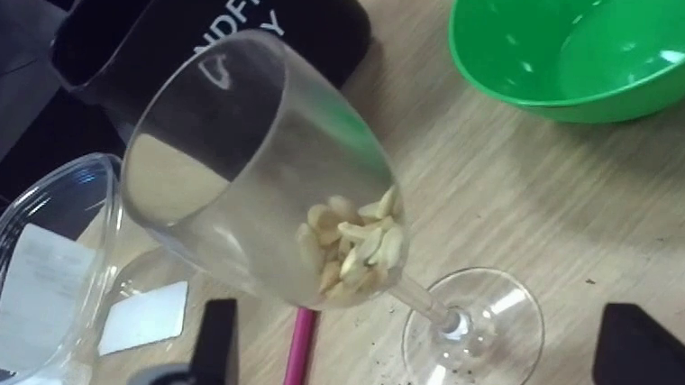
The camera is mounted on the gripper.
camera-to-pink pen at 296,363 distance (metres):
0.41
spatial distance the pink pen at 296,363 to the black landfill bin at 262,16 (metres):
0.23
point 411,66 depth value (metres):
0.49
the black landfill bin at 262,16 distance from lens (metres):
0.45
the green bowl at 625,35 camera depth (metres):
0.39
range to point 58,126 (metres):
2.73
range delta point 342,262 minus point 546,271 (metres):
-0.12
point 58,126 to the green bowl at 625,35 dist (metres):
2.71
